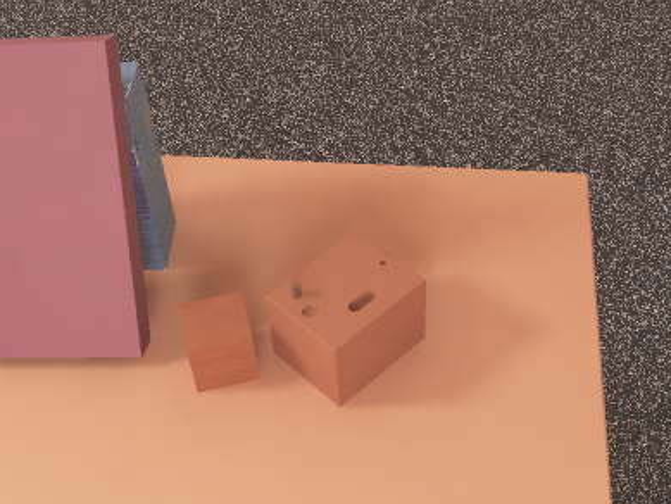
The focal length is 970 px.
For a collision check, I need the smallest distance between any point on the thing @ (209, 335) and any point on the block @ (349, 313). roughly 16 mm
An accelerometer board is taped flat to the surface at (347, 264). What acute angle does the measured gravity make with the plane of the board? roughly 90 degrees
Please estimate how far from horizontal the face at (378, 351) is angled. roughly 90 degrees
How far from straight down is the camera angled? roughly 45 degrees
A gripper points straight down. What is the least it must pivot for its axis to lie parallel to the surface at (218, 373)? roughly 0 degrees
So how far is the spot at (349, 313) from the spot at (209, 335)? roughly 108 mm
